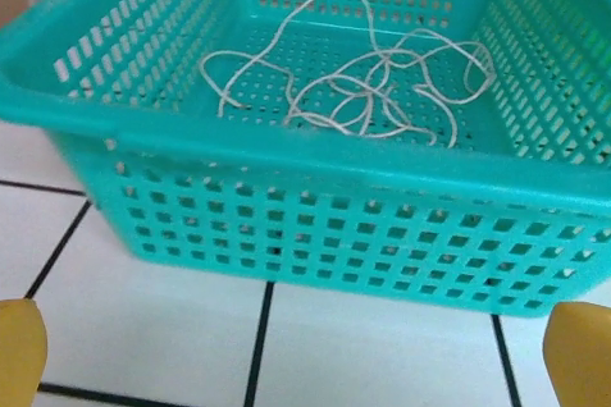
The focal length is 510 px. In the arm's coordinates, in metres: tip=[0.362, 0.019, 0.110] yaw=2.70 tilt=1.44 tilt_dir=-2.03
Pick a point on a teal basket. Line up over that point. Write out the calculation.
Teal basket: pixel (365, 219)
Spot straight below the gripper: below the image
Gap right in the image: about 0.027 m
Gap up in the image: about 0.068 m
Image right, in the arm's axes = (cos(yaw), sin(yaw)) = (cos(2.70), sin(2.70)) = (-0.904, 0.427)
Image up, in the arm's axes = (-sin(yaw), cos(yaw)) = (-0.427, -0.904)
Move = gap right * image right + gap up * image up = 0.027 * (-0.904, 0.427) + 0.068 * (-0.427, -0.904) = (-0.053, -0.050) m
New position = tip + move = (0.362, 0.019) + (-0.053, -0.050) = (0.309, -0.031) m
Distance to move = sqrt((-0.053)^2 + (-0.050)^2) = 0.073 m
Lined up to begin with (within 0.02 m)? 0.073 >= 0.02, so no
